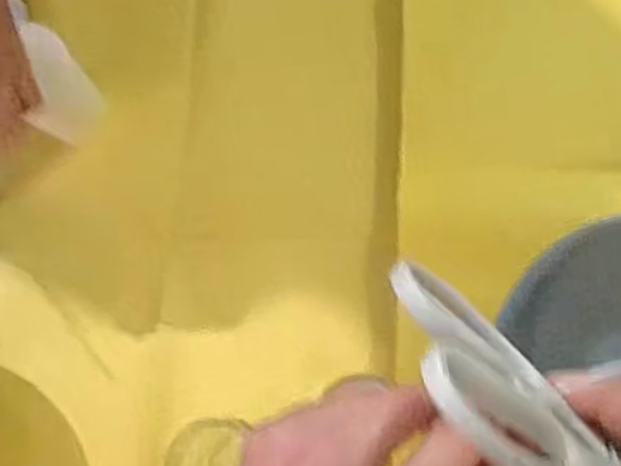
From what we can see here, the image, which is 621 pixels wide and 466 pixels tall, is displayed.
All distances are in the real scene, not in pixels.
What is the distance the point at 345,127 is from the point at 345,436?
531 mm

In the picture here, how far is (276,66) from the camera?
0.757 meters

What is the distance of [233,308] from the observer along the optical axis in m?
0.715

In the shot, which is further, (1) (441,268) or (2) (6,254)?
(2) (6,254)

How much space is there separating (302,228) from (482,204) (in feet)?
0.541

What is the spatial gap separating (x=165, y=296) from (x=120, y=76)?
0.667 ft

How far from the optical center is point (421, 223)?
0.634 m

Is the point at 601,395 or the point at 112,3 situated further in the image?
the point at 112,3

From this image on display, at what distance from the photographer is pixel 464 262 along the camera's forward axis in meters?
0.629

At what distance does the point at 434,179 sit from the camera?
0.635m

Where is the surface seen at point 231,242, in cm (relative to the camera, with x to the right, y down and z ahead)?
(-6.2, 0.9, 73.0)

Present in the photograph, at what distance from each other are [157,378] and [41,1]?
1.164 ft

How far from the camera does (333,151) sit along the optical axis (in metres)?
0.721

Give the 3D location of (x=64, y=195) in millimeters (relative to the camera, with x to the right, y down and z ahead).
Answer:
(-200, -30, 765)

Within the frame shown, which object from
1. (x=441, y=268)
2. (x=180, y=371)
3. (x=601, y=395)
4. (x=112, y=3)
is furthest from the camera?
(x=112, y=3)

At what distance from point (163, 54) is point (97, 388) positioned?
299mm

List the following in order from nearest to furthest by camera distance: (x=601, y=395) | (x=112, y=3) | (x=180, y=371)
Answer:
1. (x=601, y=395)
2. (x=180, y=371)
3. (x=112, y=3)

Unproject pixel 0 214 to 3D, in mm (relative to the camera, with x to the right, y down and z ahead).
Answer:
(-250, -13, 768)

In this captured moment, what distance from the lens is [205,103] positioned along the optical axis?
764 millimetres

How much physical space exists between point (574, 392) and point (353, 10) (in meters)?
0.570

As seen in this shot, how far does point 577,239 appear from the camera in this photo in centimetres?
51.5

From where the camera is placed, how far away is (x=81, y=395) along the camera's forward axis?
0.706 meters
